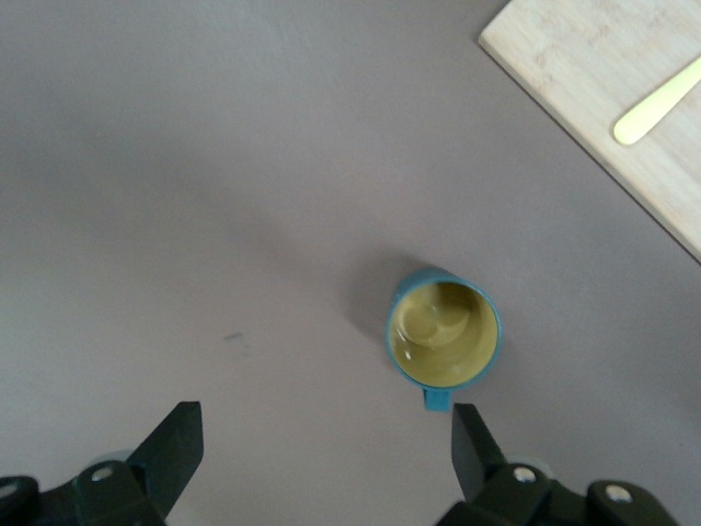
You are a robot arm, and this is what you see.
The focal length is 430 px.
Can you tell if the spot at pixel (x=60, y=75) is more than 200 millimetres away from the camera? Answer in JSON. Answer: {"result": true}
Tell me the distance between the camera and the spot at pixel (x=464, y=215). Answer in mm. Roughly is fine. Answer in JSON. Answer: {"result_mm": 385}
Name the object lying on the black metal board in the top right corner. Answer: The board is actually light-coloured wood, and a pale yellow utensil handle lies on it.
depth of the spot at pixel (x=334, y=312)
Answer in mm. Roughly is fine. Answer in JSON. Answer: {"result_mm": 405}
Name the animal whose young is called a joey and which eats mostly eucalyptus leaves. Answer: The koala
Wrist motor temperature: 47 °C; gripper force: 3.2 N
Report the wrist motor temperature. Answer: The wrist motor temperature is 47 °C.
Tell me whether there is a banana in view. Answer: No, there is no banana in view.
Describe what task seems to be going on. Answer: The gripper seems to be approaching a mug, perhaps to pick it up.
Are the camera and the cup near (x=444, y=333) less than 200 millimetres apart? Answer in JSON. Answer: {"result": false}
